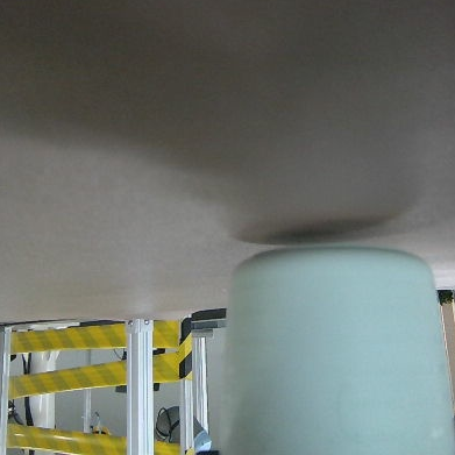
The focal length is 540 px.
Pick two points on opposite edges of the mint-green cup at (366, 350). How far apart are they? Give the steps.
True size ≈ 5.0 cm
Edges: (226, 350), (445, 350)
Size in pixels = 445 − 226 = 219 px
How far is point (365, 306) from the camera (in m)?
0.114
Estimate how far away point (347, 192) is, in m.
0.103
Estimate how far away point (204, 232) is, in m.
0.134
